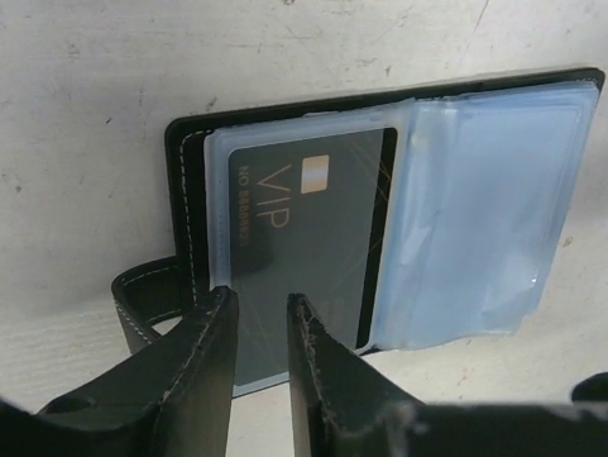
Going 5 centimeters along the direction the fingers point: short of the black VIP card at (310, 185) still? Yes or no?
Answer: No
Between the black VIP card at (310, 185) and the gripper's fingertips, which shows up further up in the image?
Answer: The black VIP card at (310, 185)
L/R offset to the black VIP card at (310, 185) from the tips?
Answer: 1.4 centimeters to the right
